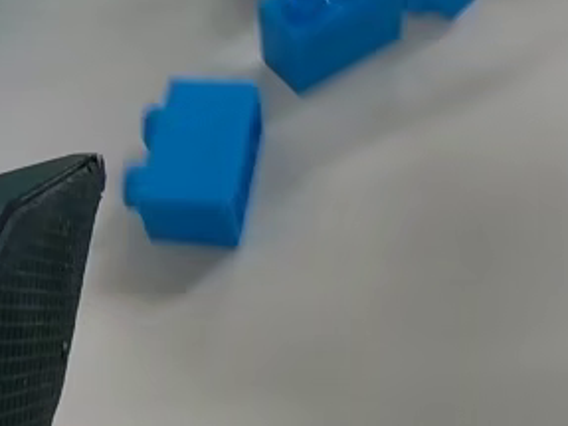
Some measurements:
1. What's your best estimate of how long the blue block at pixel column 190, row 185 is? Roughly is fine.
It measures roughly 4 centimetres.
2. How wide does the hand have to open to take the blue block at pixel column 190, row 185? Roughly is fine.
Just about 2 centimetres.
